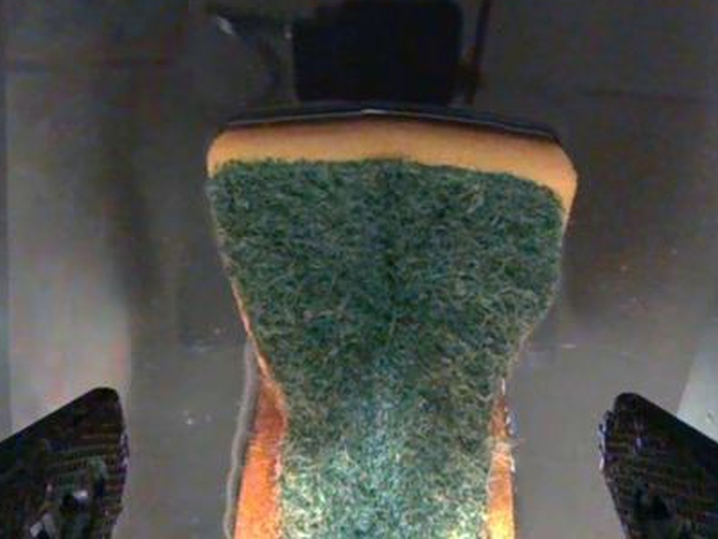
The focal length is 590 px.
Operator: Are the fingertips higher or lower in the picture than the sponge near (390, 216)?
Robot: lower
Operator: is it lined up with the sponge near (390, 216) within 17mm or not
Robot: nope
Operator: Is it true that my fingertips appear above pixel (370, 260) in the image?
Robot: nope
